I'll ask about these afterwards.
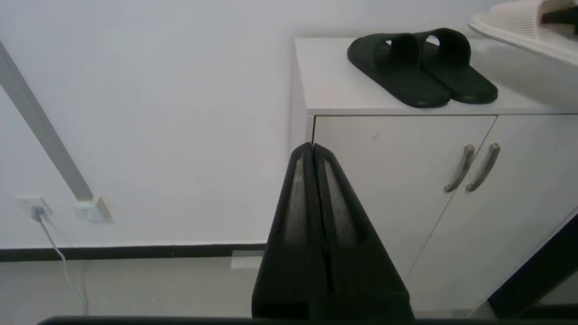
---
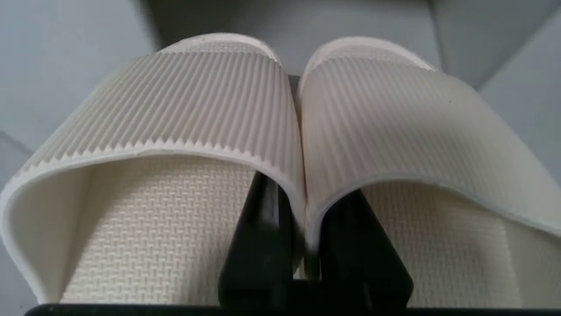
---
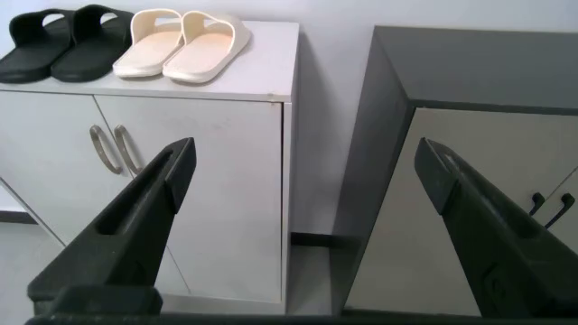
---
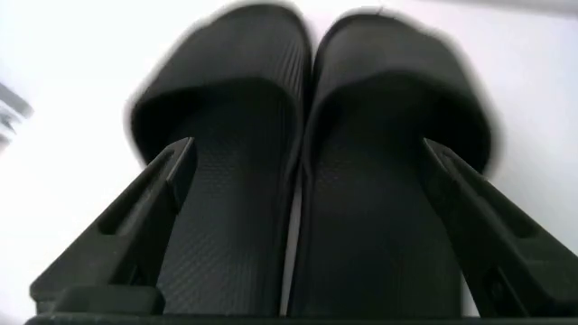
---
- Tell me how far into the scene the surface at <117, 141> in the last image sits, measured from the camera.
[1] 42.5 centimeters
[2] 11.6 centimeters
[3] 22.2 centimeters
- [3]
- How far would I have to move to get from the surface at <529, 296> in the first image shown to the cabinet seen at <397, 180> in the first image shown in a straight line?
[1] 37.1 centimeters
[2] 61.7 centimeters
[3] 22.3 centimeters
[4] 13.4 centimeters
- [2]
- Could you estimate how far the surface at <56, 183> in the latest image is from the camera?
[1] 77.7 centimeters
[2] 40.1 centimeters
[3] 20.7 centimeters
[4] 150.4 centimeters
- [3]
